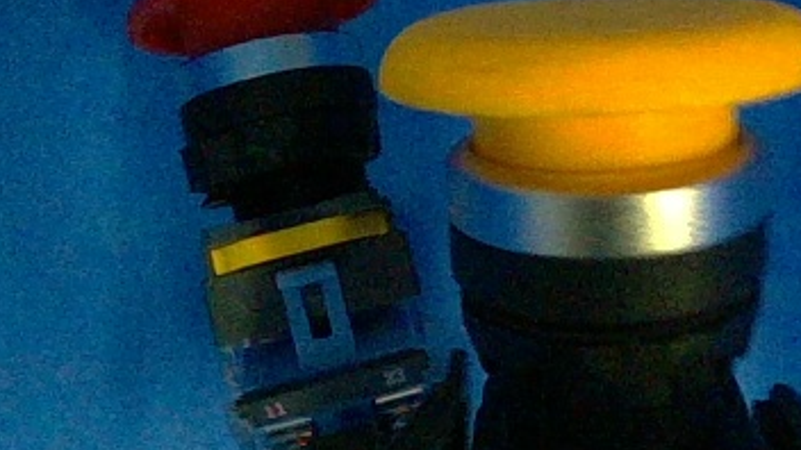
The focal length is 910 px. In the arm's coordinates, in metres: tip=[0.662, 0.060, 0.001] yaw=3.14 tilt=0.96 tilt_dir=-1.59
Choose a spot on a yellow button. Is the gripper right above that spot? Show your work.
Yellow button: at (606, 178)
Going straight down, the gripper lands at: (609, 414)
Offset right in the image ≈ -0.002 m
Offset up in the image ≈ 0.013 m
Image right, in the arm's axes = (cos(yaw), sin(yaw)) = (cos(3.14), sin(3.14)) = (-1.000, 0.002)
Image up, in the arm's axes = (-sin(yaw), cos(yaw)) = (-0.002, -1.000)
Move = offset right × image right + offset up × image up = -0.002 × (-1.000, 0.002) + 0.013 × (-0.002, -1.000) = (0.002, -0.013) m
Goal = tip + move = (0.662, 0.060) + (0.002, -0.013) = (0.664, 0.047) m
Length of the move = √(0.002² + (-0.013)²) = 0.013 m
Lined up (within 0.02 m)? 0.013 < 0.02, so yes
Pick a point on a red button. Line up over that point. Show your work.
Red button: at (276, 142)
Going straight down, the gripper lands at: (609, 414)
Offset right in the image ≈ -0.047 m
Offset up in the image ≈ 0.045 m
Image right, in the arm's axes = (cos(yaw), sin(yaw)) = (cos(3.14), sin(3.14)) = (-1.000, 0.002)
Image up, in the arm's axes = (-sin(yaw), cos(yaw)) = (-0.002, -1.000)
Move = offset right × image right + offset up × image up = -0.047 × (-1.000, 0.002) + 0.045 × (-0.002, -1.000) = (0.047, -0.045) m
Goal = tip + move = (0.662, 0.060) + (0.047, -0.045) = (0.709, 0.015) m
Length of the move = √(0.047² + (-0.045)²) = 0.065 m
Already lined up (within 0.02 m)? 0.065 ≥ 0.02, so no
